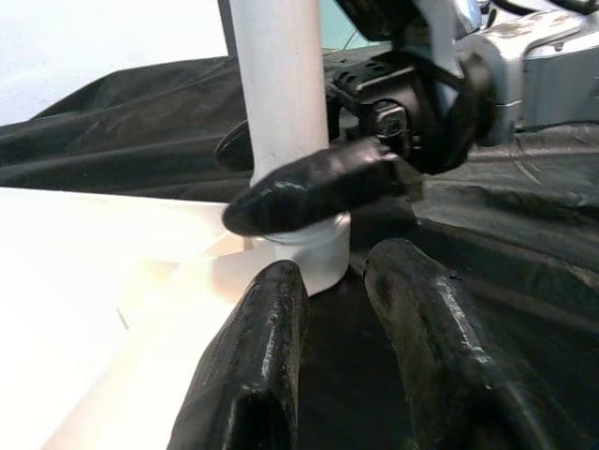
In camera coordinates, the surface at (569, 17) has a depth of 0.176 m.
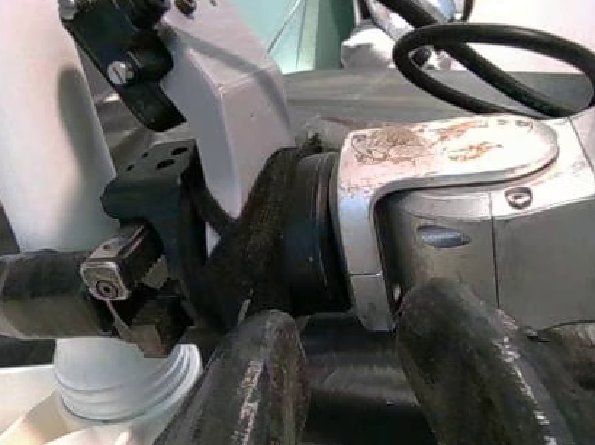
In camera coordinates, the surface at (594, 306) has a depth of 0.146 m.
